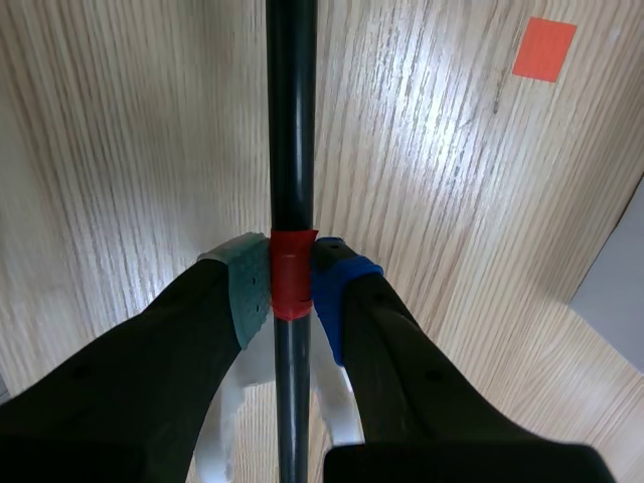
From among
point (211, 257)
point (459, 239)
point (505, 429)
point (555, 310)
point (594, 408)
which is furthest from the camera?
point (594, 408)

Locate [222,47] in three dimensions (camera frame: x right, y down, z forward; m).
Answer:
(-0.032, -0.058, 0.119)

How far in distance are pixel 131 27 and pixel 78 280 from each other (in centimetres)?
9.4

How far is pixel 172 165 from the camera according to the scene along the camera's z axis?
0.135 m

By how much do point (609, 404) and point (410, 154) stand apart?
269 mm

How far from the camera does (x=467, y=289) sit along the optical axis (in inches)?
7.64

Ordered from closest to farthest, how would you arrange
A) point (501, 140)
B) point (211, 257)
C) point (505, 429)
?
1. point (505, 429)
2. point (211, 257)
3. point (501, 140)

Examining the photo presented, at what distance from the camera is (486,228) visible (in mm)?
176

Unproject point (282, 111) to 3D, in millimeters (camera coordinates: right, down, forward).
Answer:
(-10, -29, 89)

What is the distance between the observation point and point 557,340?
23.2cm

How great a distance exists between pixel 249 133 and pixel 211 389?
0.083 meters

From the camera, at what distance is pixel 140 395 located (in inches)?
2.42

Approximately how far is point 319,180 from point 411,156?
0.119ft

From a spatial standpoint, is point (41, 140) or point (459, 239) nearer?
point (41, 140)

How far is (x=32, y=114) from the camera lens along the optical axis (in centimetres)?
11.8

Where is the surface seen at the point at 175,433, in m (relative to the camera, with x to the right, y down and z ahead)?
(-0.028, 0.036, 0.072)

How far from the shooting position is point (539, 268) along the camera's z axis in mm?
196

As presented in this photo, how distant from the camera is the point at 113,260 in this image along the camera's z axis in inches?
5.85

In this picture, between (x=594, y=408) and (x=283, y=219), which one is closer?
(x=283, y=219)

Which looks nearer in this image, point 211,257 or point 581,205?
point 211,257

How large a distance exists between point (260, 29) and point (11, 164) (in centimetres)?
9.0

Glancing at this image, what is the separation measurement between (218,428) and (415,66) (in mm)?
139

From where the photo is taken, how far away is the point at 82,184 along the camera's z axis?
0.132 m
